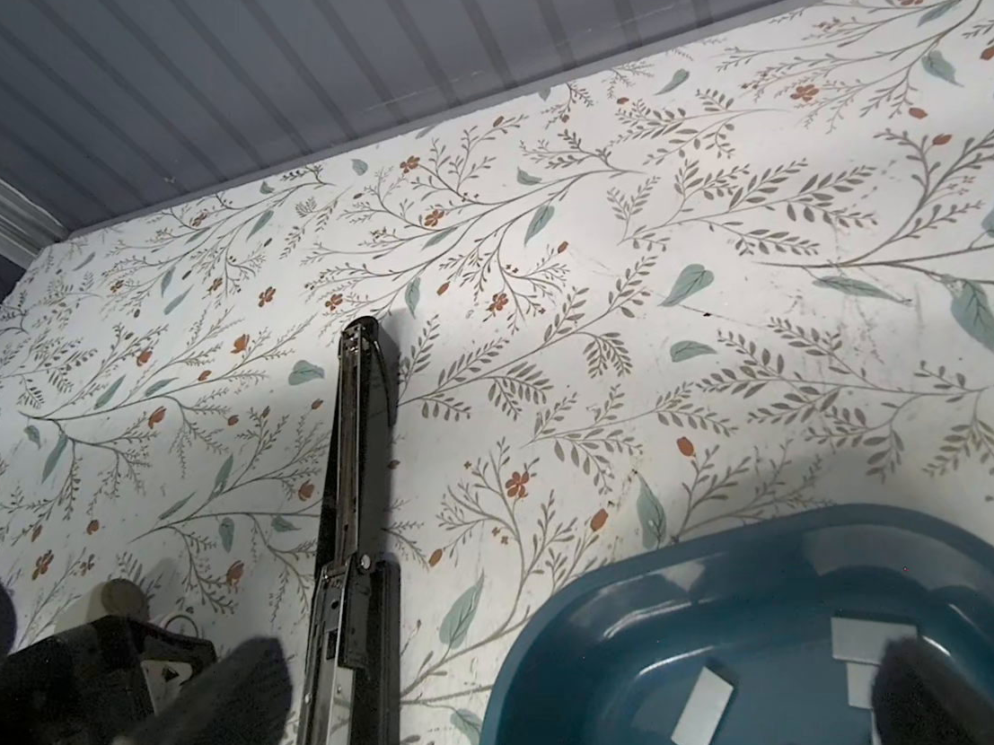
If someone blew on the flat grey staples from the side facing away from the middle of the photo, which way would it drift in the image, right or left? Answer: left
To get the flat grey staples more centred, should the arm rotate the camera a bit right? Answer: yes
